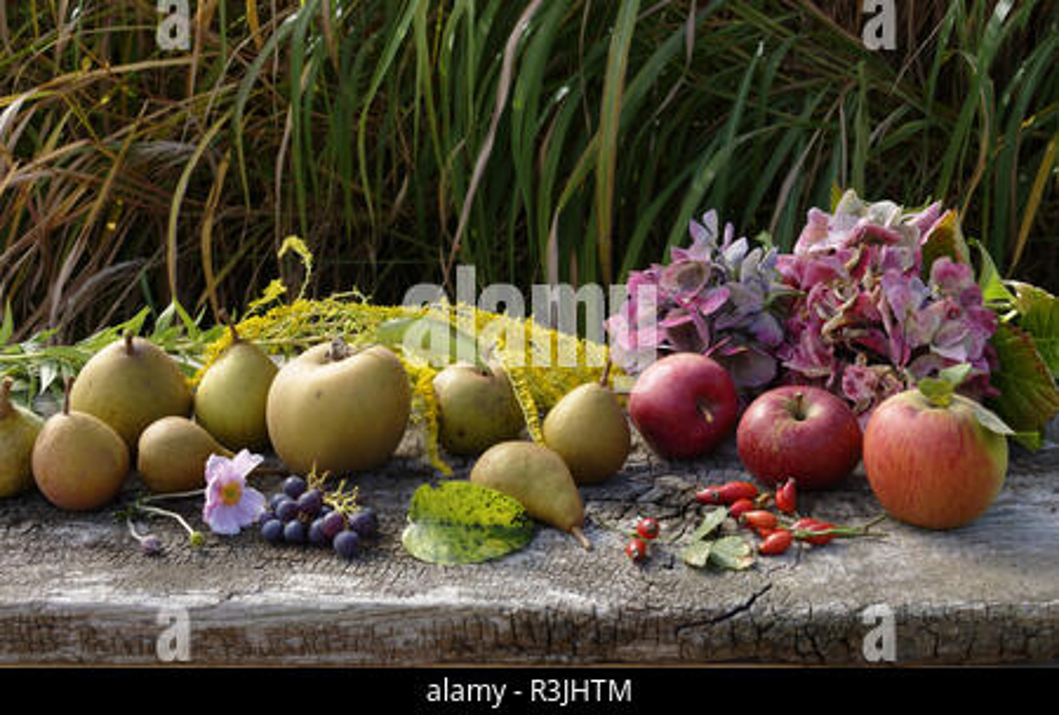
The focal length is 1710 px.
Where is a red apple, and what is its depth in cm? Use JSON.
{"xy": [933, 459], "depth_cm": 89.9}
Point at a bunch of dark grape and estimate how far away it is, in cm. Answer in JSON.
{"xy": [316, 520], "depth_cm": 91.3}
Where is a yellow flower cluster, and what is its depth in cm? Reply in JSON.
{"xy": [493, 330], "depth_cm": 108.3}
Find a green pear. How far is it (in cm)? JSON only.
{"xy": [340, 410], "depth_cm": 96.3}
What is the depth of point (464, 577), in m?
0.873
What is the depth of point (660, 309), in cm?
107.2
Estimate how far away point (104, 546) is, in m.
0.914
